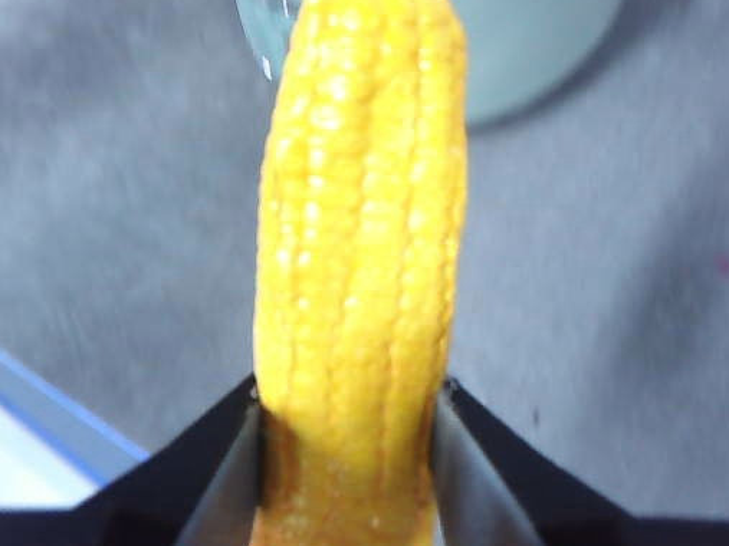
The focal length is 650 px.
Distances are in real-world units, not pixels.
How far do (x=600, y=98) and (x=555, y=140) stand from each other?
0.040 meters

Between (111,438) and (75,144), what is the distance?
211 millimetres

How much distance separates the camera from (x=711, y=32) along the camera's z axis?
41.0 centimetres

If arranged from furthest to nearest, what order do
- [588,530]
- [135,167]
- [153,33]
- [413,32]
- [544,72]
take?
[153,33] > [135,167] > [544,72] > [413,32] > [588,530]

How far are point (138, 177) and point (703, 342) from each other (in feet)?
1.185

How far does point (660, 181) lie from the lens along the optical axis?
1.254 ft

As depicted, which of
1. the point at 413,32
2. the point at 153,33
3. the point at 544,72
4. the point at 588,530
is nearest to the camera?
the point at 588,530

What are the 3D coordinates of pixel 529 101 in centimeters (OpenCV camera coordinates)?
(10.5, -10.9, 41.3)

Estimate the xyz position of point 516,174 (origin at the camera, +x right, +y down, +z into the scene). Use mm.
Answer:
(93, -61, 398)

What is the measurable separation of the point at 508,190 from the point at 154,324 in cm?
23.3

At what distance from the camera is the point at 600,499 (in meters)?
0.080

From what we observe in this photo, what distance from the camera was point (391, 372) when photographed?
11.1 cm

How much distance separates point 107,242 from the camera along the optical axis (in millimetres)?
427

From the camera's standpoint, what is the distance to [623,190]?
0.384 metres

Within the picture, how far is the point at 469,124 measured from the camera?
384 mm

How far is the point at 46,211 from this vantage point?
0.443m

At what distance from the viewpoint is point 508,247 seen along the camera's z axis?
383 mm

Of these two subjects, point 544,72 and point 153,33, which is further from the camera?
point 153,33

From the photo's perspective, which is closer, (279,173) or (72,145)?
(279,173)

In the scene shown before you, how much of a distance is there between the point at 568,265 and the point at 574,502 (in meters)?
0.310

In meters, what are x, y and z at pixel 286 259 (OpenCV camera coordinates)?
(-0.013, -0.002, 0.108)

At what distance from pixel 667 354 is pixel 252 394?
0.977 feet

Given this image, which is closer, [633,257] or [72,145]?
[633,257]
